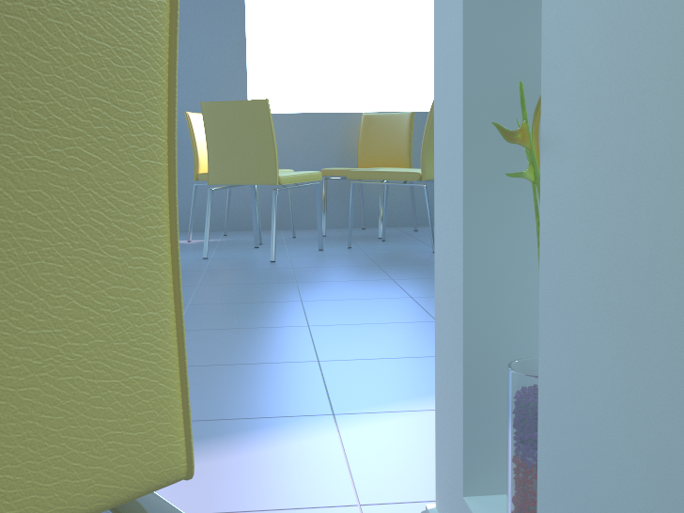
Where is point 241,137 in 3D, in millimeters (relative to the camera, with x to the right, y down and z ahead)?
(-435, -516, 3611)

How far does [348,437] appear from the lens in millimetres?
1367

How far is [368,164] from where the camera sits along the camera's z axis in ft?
16.2

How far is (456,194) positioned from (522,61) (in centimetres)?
14

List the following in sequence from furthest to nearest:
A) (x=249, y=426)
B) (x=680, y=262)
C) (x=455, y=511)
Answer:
(x=249, y=426) → (x=455, y=511) → (x=680, y=262)

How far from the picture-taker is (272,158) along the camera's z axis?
11.8 ft

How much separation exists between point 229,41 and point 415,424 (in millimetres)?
3947

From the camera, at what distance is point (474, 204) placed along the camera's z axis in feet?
2.55

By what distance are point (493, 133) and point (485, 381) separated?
0.24 meters

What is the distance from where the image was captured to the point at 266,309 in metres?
2.50

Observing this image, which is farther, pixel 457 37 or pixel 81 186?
pixel 457 37

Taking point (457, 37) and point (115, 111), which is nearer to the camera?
point (115, 111)

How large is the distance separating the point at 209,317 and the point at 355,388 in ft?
2.82

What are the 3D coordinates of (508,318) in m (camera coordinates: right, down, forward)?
(0.16, 0.06, 0.79)

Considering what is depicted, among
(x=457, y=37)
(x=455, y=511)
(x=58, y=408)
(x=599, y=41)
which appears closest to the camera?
(x=58, y=408)

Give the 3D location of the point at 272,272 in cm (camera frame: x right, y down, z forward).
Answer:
(-28, 6, 328)

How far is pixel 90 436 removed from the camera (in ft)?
0.98

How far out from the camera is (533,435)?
665mm

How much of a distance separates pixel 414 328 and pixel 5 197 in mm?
1969

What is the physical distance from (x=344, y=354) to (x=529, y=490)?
126 cm

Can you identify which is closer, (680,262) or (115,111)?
(115,111)

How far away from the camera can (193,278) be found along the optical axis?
10.4 ft

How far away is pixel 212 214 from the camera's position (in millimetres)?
5074
